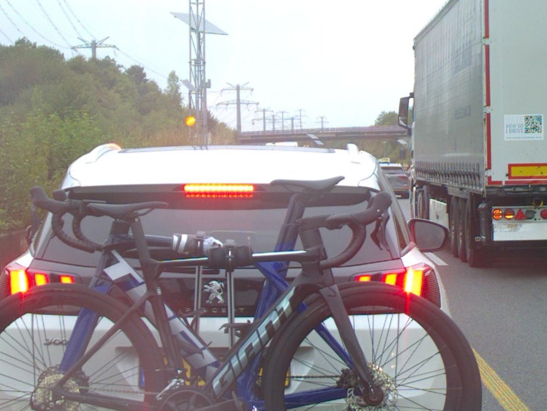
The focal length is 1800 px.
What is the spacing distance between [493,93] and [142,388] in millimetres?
17457

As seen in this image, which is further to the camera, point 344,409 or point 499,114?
point 499,114

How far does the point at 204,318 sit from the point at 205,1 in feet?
196

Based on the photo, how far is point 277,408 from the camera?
5656 mm

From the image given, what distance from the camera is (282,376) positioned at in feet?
18.7

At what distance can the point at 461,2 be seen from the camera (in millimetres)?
28042

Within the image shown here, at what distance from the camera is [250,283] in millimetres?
5592

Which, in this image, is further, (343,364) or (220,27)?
(220,27)

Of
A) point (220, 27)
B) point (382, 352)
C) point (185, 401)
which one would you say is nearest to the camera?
point (185, 401)

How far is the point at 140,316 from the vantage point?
5.82 meters

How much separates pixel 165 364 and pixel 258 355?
0.45 m

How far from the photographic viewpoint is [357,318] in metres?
5.55

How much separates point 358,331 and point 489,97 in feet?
57.7

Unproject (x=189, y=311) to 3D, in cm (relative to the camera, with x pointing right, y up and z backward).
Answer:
(-28, -35, -609)

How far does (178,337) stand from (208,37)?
59648 mm

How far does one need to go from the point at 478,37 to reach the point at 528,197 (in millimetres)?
4033

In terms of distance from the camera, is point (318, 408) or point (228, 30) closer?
point (318, 408)

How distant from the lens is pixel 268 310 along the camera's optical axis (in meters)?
5.75

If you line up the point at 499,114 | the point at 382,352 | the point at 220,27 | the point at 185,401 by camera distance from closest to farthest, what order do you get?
the point at 185,401
the point at 382,352
the point at 499,114
the point at 220,27

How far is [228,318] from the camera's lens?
20.1ft

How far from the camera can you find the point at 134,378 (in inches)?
244

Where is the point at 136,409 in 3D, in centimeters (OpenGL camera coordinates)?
(-46, -68, -608)

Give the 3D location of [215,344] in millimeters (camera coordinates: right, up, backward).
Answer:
(-200, -473, -6190)
